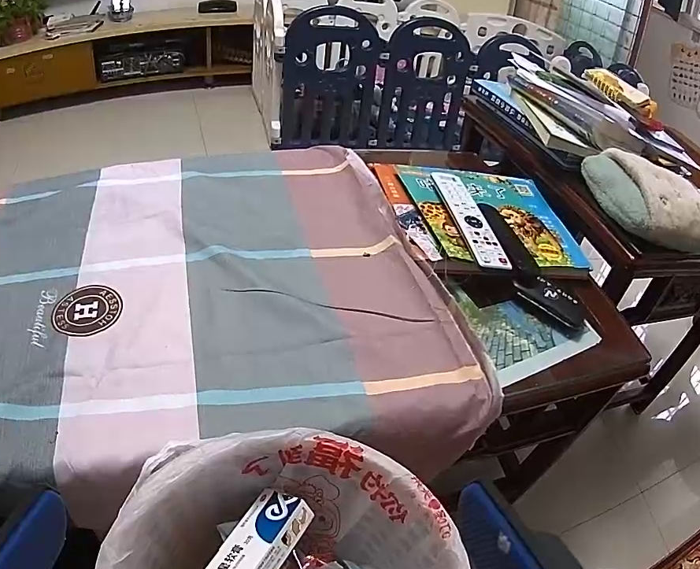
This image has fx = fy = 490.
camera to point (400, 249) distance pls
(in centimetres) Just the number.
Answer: 60.6
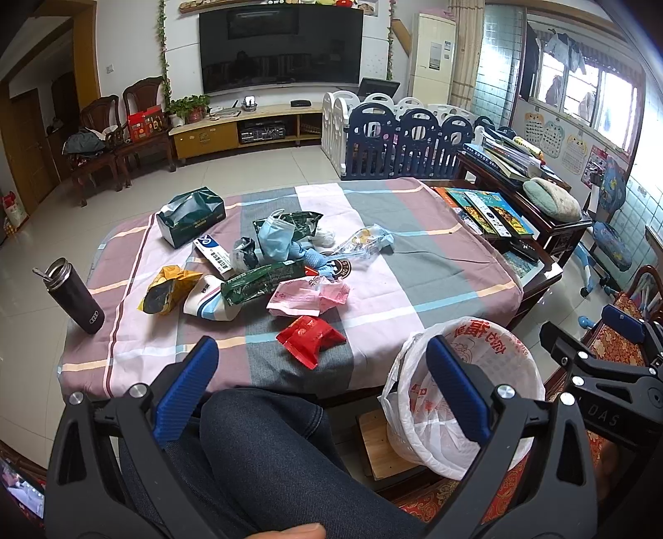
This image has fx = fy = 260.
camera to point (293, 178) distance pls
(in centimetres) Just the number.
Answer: 184.8
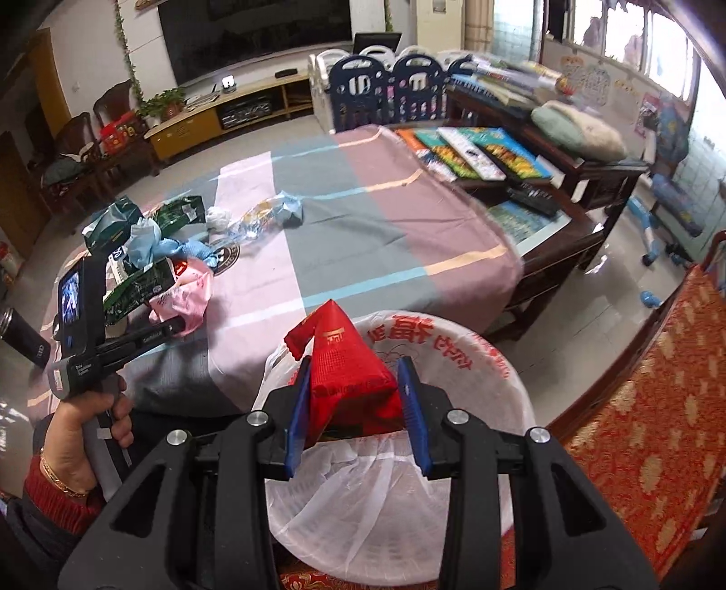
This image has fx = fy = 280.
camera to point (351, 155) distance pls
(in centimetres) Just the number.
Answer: 54.2
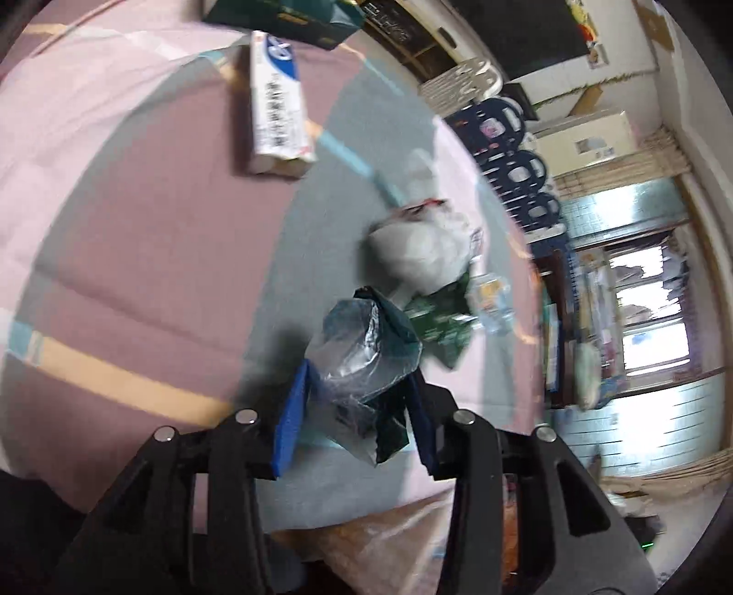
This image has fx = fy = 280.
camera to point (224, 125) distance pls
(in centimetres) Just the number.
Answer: 13.9
